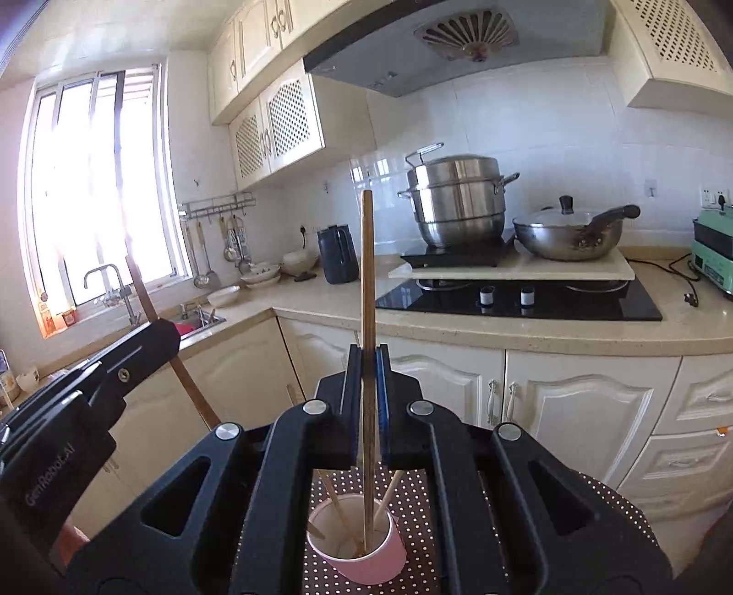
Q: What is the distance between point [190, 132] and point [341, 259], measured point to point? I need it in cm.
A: 116.8 centimetres
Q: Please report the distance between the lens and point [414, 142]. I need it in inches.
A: 42.9 inches
